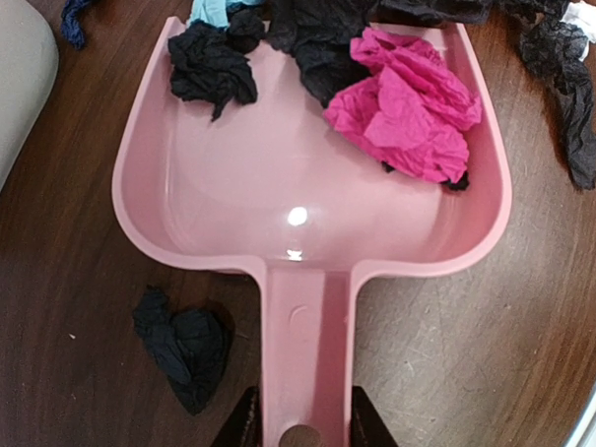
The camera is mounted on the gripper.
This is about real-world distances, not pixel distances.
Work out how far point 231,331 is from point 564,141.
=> 18.8cm
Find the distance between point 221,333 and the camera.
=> 13.3cm
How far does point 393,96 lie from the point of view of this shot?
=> 10.2cm
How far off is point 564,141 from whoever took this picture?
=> 12.7cm
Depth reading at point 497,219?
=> 9.3cm
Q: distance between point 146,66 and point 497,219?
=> 17.5cm
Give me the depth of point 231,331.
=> 14.0cm
